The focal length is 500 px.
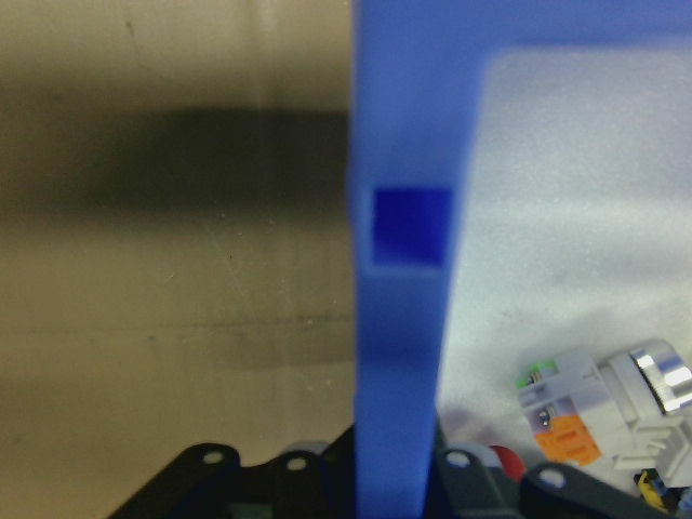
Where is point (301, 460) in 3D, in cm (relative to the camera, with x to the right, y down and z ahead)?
(-1.1, 4.5, 11.3)

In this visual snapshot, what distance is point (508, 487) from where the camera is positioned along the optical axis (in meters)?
0.11

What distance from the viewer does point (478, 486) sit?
0.348 ft

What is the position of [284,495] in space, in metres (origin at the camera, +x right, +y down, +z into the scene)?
(-0.013, 0.047, 0.100)

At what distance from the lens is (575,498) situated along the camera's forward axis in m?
0.10

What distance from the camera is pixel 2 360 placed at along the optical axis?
21.2 cm

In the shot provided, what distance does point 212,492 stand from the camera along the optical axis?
0.339 ft

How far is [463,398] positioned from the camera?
229 millimetres

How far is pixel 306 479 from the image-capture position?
0.347 ft

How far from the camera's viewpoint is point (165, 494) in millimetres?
100

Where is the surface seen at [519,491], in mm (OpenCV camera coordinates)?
(35, 48, 103)

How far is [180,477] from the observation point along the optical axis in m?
0.10
